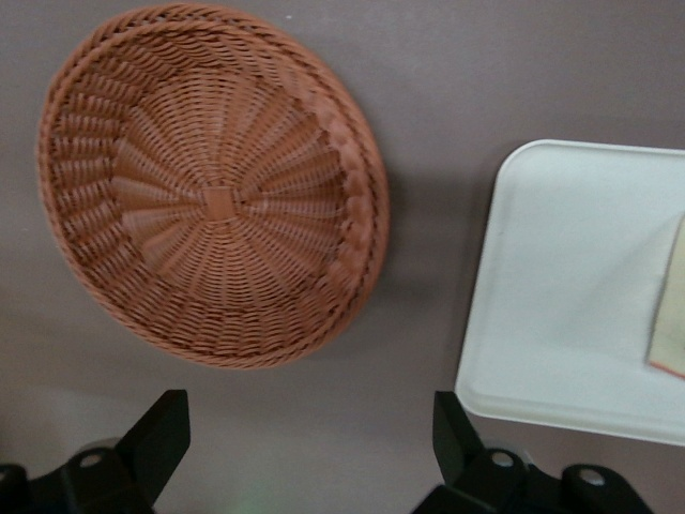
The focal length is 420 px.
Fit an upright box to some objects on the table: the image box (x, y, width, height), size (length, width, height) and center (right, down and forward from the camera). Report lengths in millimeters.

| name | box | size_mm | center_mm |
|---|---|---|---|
| brown wicker basket | [37, 4, 352, 364] | [278, 276, 60] | [-103, -44, 353] |

